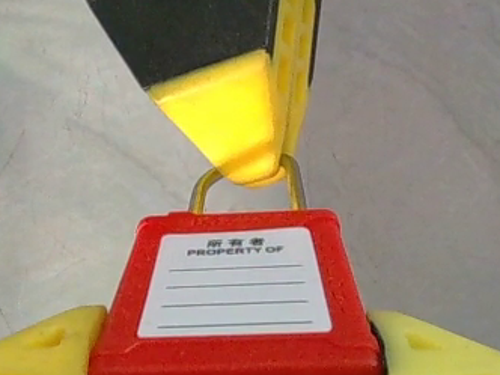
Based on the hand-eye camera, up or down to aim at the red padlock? Up.
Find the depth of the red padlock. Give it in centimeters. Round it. Around 8 centimetres.
